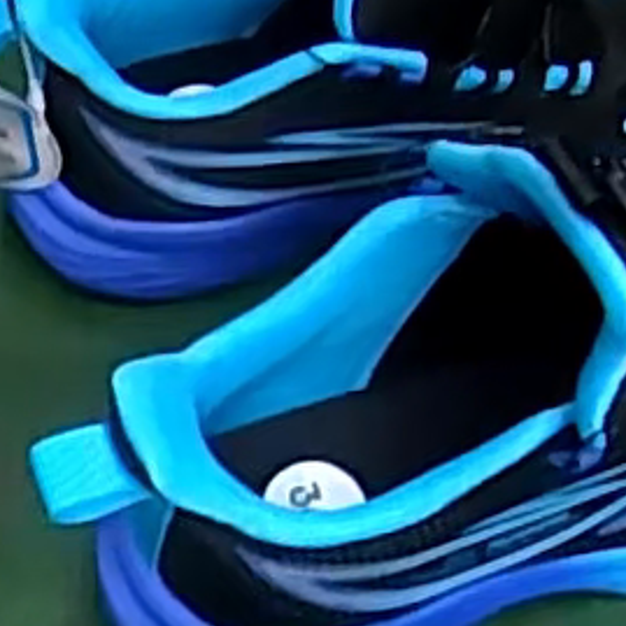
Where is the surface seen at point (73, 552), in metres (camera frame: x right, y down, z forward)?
(-0.063, 0.063, 0.382)

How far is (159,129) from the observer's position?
0.359 m

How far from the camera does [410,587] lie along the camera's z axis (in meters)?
0.332

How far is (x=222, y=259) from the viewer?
404 mm

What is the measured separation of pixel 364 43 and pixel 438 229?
0.049 metres

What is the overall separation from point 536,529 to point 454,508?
3.7 cm

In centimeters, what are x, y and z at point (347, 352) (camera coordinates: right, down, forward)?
(0.9, 1.0, 36.6)

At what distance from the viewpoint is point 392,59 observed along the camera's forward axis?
13.62 inches

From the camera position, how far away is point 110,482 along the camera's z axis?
28.7 cm

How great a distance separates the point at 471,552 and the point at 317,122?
0.363ft

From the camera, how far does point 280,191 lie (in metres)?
0.387

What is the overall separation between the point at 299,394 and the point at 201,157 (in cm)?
6.6

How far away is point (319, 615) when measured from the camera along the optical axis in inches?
13.11

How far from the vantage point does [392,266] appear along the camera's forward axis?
334 millimetres

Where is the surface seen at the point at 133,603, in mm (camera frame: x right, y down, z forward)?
(-43, 69, 348)

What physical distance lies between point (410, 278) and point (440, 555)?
64 millimetres

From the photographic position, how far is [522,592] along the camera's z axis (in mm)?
362
